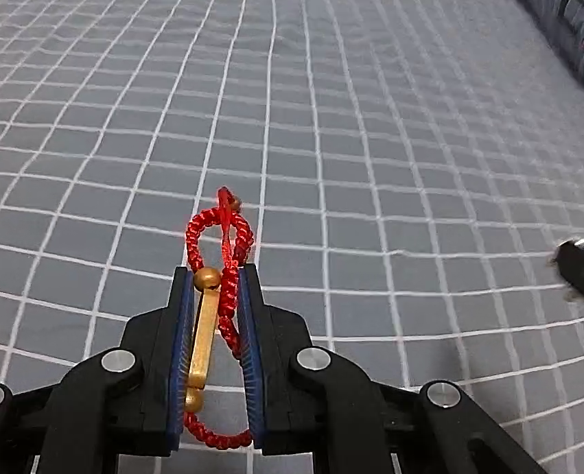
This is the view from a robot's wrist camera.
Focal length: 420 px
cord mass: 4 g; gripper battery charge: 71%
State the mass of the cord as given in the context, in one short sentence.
The cord has a mass of 4 g.
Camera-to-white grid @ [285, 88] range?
45.3 cm
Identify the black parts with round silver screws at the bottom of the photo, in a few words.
The gripper's fingers
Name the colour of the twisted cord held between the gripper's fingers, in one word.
Red
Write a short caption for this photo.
Gripper holding a beaded red cord
